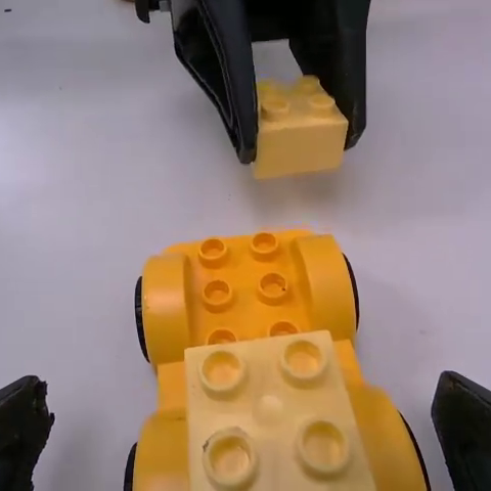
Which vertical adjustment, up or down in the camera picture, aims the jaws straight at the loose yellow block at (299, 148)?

up

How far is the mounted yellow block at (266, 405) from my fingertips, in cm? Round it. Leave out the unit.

2

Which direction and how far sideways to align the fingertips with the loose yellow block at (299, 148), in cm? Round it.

right 2

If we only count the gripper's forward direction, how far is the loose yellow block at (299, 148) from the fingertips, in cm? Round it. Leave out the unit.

7

